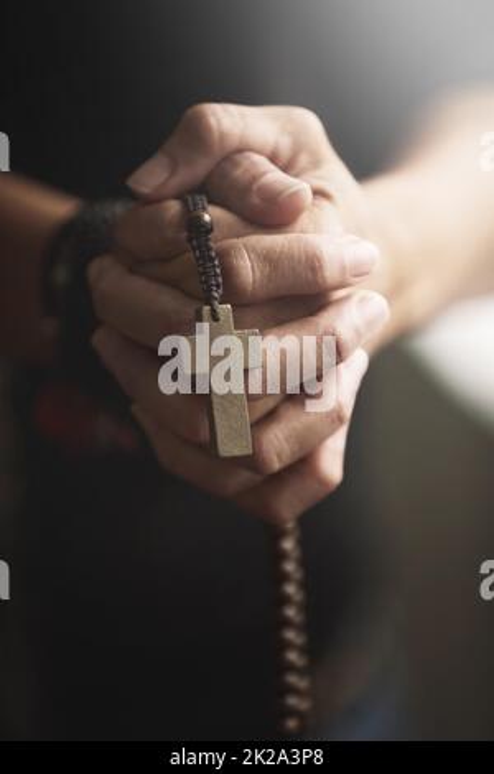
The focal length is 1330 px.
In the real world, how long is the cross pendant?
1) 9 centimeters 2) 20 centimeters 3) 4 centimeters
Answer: 3) 4 centimeters
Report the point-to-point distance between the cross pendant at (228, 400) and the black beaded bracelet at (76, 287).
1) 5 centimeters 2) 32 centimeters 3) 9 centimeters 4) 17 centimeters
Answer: 3) 9 centimeters
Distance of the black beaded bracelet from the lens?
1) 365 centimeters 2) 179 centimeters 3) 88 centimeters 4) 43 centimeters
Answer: 4) 43 centimeters
